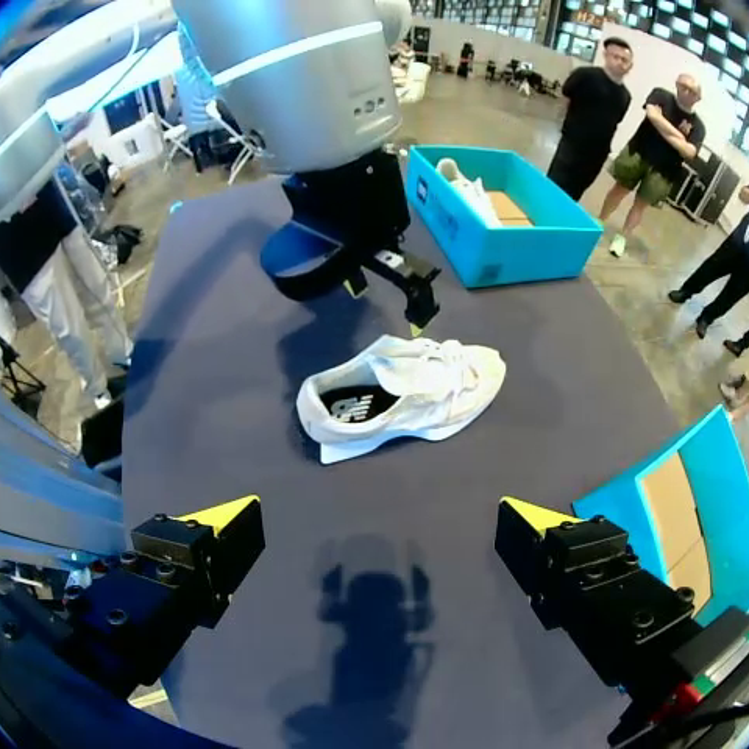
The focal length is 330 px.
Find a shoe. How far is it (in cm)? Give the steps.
Location: (425, 389)
Opposite edges: (390, 336), (411, 435)
Size in pixels = sqrt((411 - 390)^2 + (435 - 336)^2) = 101 px
Actual size: about 12.2 cm
Depth = focal length * actual size / size in pixels = 330 * 12.2 / 101 = 39.9 cm
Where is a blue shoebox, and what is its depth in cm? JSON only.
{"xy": [545, 250], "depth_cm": 52.2}
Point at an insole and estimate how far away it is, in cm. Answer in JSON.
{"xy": [354, 404], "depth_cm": 41.2}
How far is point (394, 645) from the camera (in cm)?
30.4
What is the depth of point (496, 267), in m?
0.539
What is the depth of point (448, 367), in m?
0.386
